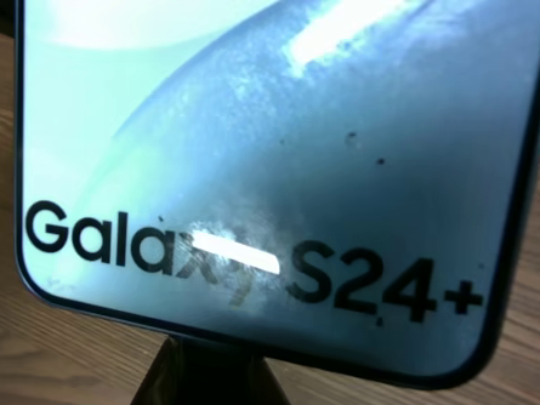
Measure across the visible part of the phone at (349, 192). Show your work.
Actual size ≈ 7.3 cm
Opposite edges: (16, 191), (531, 194)
Size in the image = sqrt((531 - 16)^2 + (194 - 191)^2) = 515 px
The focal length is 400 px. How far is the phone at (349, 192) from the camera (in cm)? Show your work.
Distance = focal length * actual size / size in the image = 400 * 7.3 / 515 = 5.7 cm
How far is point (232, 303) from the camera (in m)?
0.059
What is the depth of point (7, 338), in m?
0.289
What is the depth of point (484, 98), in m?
0.046
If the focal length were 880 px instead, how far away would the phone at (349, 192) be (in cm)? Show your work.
Distance = focal length * actual size / size in the image = 880 * 7.3 / 515 = 12.5 cm
